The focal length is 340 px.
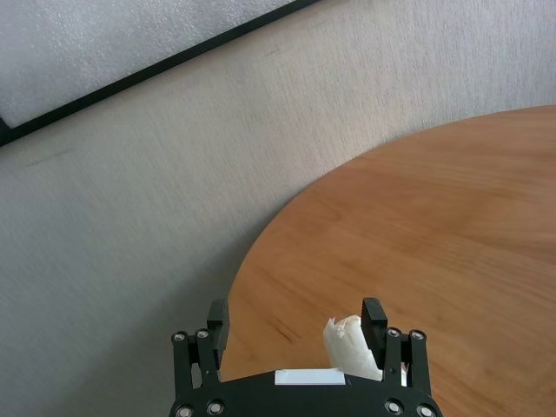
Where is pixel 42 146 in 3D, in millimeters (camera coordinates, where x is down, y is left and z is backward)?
(-79, 280, -408)

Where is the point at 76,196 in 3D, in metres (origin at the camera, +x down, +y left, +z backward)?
(-0.020, 0.259, -0.442)

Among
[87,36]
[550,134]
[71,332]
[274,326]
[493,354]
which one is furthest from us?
[71,332]

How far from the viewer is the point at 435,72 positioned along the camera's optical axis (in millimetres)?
565

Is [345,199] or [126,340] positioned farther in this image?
[126,340]

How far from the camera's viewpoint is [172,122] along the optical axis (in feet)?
1.480

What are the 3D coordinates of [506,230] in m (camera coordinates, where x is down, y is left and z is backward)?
(0.018, -0.225, -0.327)

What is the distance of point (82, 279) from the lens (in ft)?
1.593

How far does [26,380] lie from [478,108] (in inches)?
34.70

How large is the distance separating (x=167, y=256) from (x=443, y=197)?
391 millimetres

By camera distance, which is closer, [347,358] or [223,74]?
[347,358]

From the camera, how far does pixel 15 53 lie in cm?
35.1

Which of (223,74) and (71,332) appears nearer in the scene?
(223,74)

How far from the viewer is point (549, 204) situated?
33.4 cm

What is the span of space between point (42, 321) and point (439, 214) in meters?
0.554

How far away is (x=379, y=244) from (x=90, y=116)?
0.376 meters

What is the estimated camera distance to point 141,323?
1.780 feet

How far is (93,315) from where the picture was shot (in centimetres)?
51.1

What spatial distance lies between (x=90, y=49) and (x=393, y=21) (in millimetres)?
419

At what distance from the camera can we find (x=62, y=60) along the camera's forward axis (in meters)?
0.367

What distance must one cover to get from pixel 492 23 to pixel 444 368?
0.590 metres

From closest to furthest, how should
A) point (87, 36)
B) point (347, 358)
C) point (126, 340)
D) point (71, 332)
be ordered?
point (347, 358) → point (87, 36) → point (71, 332) → point (126, 340)

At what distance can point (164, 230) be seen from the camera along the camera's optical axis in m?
0.502
